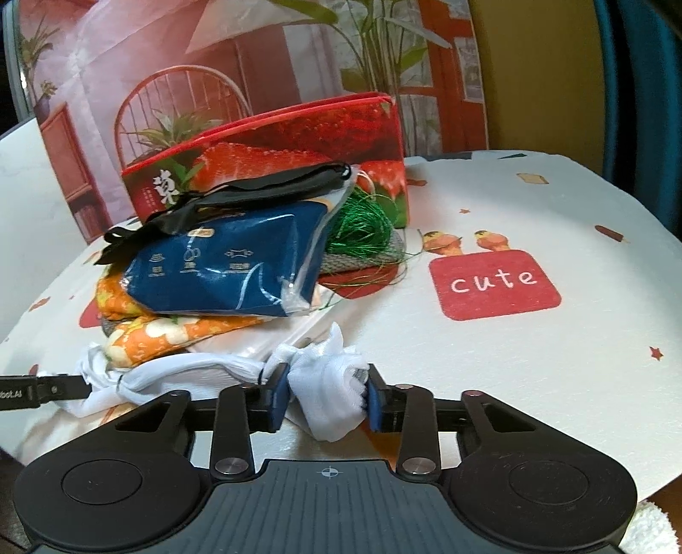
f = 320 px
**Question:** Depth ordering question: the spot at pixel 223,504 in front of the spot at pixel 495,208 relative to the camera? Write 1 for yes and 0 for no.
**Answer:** 1

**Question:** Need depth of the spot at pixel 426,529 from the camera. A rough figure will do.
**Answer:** 4 cm

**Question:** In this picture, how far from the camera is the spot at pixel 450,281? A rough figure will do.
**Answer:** 23 cm

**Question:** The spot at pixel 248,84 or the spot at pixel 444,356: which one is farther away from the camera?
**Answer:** the spot at pixel 248,84

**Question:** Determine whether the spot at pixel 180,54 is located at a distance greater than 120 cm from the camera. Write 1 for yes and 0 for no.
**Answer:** 0

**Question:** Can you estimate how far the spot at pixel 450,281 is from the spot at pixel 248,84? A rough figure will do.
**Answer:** 64 cm

